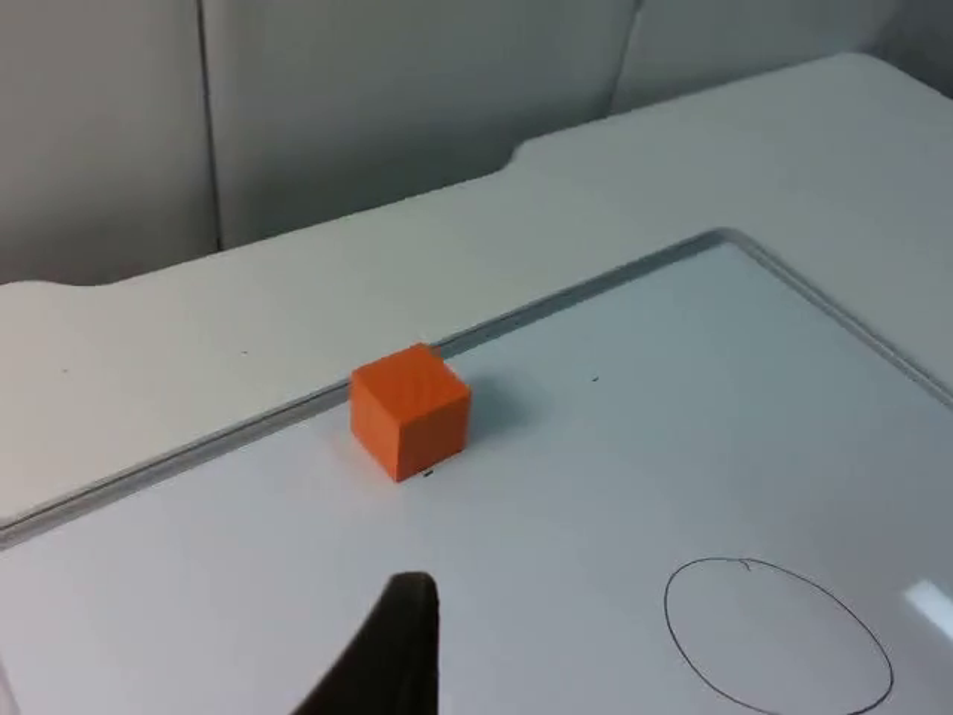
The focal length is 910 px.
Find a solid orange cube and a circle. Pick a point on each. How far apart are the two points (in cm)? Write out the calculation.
Solid orange cube: at (408, 401), depth ≈ 49.8 cm
Circle: at (749, 621), depth ≈ 48.4 cm
Offset in the image plane ≈ 21.4 cm
Depth offset = 49.8 − 48.4 = 1.4 cm
Straight-line distance = √(offset in the image plane² + depth offset²) = √(21.4² + 1.4²) = 21.4 cm
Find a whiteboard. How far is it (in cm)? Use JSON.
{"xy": [690, 416], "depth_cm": 58.8}
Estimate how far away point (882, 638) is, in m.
0.487
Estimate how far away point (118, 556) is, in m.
0.470
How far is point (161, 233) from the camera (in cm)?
69.6
